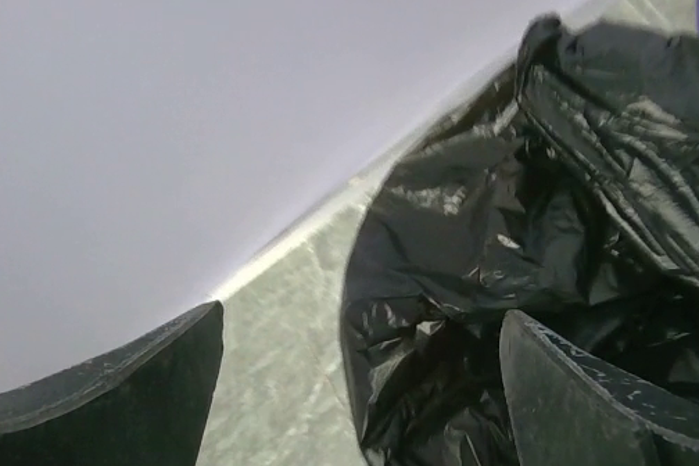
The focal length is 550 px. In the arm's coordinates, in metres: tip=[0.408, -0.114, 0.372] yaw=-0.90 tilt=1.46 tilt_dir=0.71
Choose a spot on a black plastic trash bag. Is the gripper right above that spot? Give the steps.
Black plastic trash bag: at (626, 193)
Going straight down, the gripper lands at: (430, 402)
Offset right in the image ≈ 0.087 m
Offset up in the image ≈ 0.077 m
Image right, in the arm's axes = (cos(yaw), sin(yaw)) = (cos(-0.90), sin(-0.90)) = (0.622, -0.783)
Image up, in the arm's axes = (-sin(yaw), cos(yaw)) = (0.783, 0.622)
Move = offset right × image right + offset up × image up = 0.087 × (0.622, -0.783) + 0.077 × (0.783, 0.622) = (0.114, -0.020) m
Target = tip + move = (0.408, -0.114) + (0.114, -0.020) = (0.522, -0.134) m
Length of the move = √(0.114² + (-0.020)²) = 0.116 m
Lined up (within 0.02 m)? 0.116 ≥ 0.02, so no
